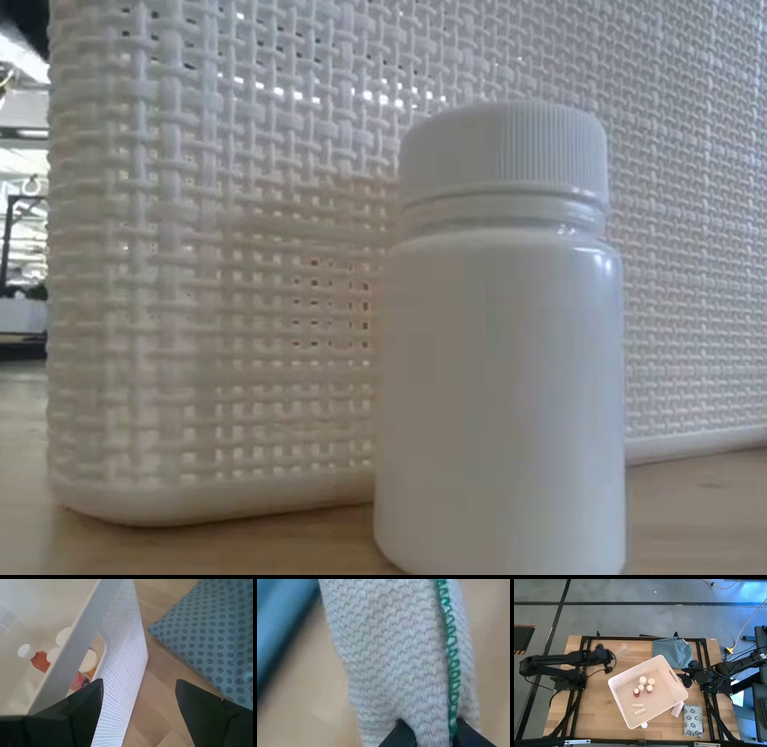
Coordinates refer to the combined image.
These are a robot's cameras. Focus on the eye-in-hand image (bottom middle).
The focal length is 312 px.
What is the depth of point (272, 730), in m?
0.328
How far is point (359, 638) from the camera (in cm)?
10.5
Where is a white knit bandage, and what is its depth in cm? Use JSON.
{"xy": [397, 630], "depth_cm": 9.7}
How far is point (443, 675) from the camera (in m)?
0.092
